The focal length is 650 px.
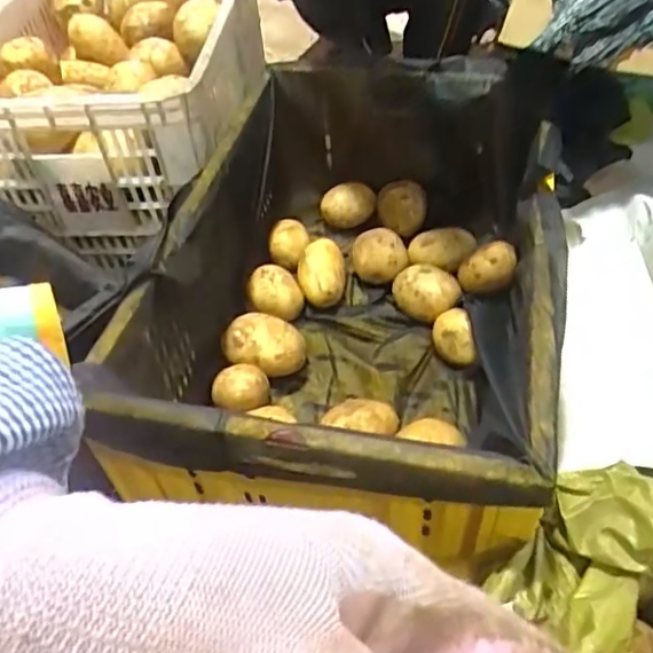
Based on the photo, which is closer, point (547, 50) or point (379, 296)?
point (547, 50)

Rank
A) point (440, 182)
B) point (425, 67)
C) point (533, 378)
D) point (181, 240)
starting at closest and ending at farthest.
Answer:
point (533, 378)
point (181, 240)
point (425, 67)
point (440, 182)

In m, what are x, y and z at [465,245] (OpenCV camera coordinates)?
(0.186, -0.108, 0.865)

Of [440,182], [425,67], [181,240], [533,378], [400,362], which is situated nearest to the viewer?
[533,378]

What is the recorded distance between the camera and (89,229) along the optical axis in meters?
0.874

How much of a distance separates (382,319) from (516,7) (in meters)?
0.412

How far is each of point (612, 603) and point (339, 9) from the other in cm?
117.9

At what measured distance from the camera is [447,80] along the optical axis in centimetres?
86.2

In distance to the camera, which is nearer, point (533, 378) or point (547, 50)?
point (533, 378)

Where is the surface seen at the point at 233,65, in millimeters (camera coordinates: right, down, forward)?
(-133, -370, 922)

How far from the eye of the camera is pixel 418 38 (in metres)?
1.053

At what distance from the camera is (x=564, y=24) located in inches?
29.31

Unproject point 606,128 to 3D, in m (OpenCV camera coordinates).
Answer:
(0.372, -0.262, 0.861)

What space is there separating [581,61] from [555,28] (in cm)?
5.2

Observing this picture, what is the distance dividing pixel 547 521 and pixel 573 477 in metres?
0.044

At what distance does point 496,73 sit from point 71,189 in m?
0.582

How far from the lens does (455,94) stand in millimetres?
866

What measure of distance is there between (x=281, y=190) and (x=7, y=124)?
39.0 centimetres

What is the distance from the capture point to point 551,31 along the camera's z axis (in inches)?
29.49

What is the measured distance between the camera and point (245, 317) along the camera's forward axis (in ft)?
2.585

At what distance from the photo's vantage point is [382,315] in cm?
85.3

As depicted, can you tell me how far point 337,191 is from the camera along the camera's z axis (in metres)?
0.981

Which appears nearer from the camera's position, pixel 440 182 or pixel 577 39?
pixel 577 39
